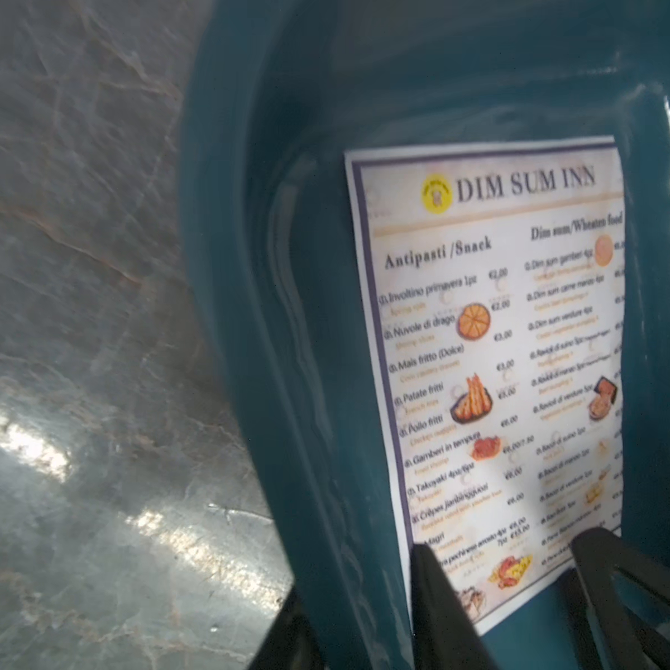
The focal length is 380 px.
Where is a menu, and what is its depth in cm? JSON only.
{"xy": [489, 229], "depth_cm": 13.6}
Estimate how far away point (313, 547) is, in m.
0.069
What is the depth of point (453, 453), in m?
0.148
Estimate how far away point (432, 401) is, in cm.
14.0
